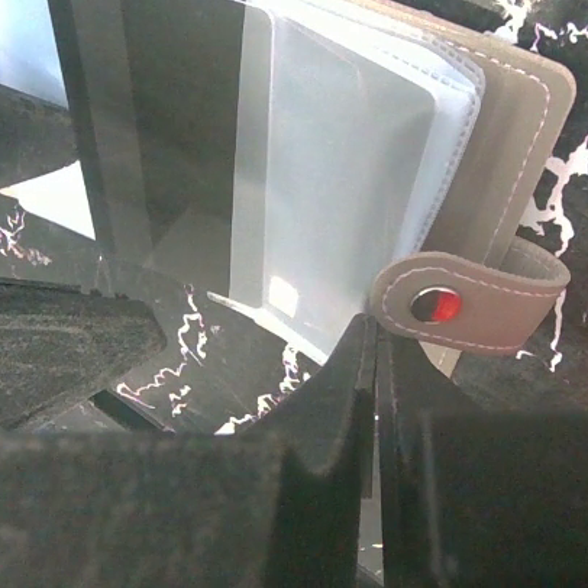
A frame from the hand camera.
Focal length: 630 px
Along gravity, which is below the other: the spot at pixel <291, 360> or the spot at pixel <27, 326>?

The spot at pixel <291, 360> is lower.

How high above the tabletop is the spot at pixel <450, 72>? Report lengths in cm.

Its height is 1.6 cm.

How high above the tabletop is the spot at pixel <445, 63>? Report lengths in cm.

Its height is 1.6 cm.

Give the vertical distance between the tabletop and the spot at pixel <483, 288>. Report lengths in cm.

It's 2.5 cm up.

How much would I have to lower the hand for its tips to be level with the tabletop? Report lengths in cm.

The tips are 1.6 cm up.

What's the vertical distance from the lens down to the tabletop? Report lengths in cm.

It's 11.3 cm up.

